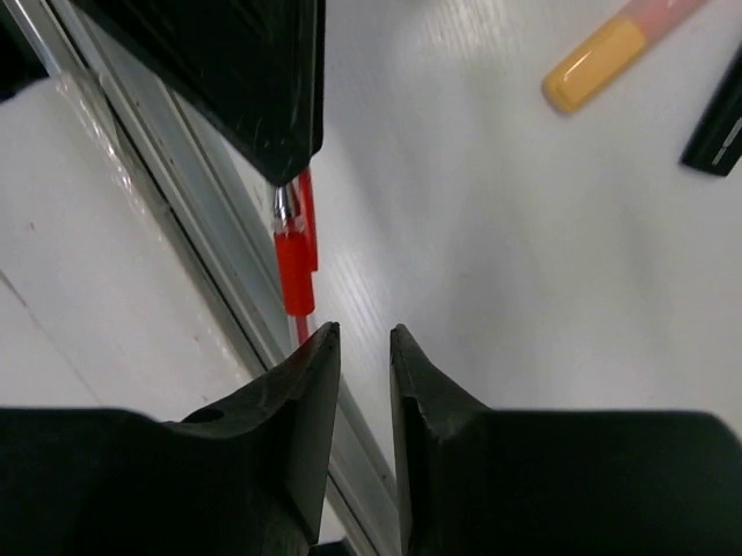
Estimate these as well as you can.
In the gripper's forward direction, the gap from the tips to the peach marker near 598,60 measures 14cm.
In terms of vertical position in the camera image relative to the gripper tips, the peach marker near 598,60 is further up.
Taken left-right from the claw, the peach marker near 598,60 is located 11cm right.
